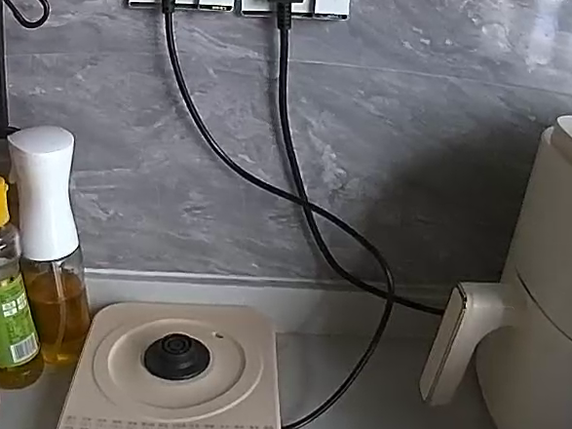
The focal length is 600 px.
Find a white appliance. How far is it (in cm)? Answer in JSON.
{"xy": [172, 398], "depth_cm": 45.9}
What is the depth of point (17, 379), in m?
0.472
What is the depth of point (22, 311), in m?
0.455
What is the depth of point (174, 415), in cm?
44.3
